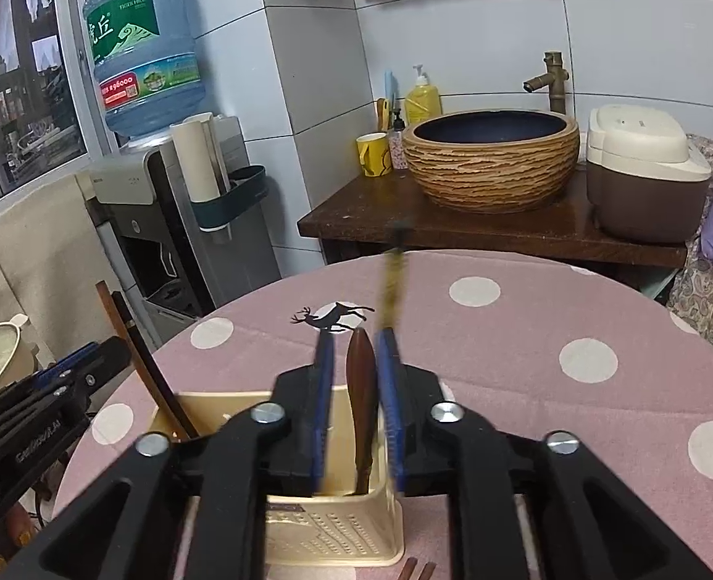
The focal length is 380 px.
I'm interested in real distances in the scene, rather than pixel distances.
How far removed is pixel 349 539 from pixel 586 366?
30.1cm

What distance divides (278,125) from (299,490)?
0.835 meters

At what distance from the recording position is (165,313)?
939 mm

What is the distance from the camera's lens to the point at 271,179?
34.76 inches

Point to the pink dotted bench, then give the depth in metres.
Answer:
(539, 338), 0.404 metres

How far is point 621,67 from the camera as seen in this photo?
25.74 inches

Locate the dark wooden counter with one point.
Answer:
(497, 231)

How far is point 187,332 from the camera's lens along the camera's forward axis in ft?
1.773

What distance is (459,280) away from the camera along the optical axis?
1.739 ft

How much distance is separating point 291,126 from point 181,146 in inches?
9.83

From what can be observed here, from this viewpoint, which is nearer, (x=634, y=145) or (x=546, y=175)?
(x=634, y=145)

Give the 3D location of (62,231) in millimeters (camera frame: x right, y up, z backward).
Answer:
(-758, 122, -754)

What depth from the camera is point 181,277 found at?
0.804m

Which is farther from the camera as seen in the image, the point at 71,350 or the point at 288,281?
the point at 71,350

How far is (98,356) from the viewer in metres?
0.158

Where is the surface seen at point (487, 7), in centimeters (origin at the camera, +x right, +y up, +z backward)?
(34.3, 70.7, -72.9)

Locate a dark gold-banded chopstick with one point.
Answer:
(392, 286)

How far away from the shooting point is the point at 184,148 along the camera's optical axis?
2.105 ft

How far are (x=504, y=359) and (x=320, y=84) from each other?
0.762 m

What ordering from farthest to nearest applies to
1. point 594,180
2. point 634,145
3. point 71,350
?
point 71,350 → point 594,180 → point 634,145
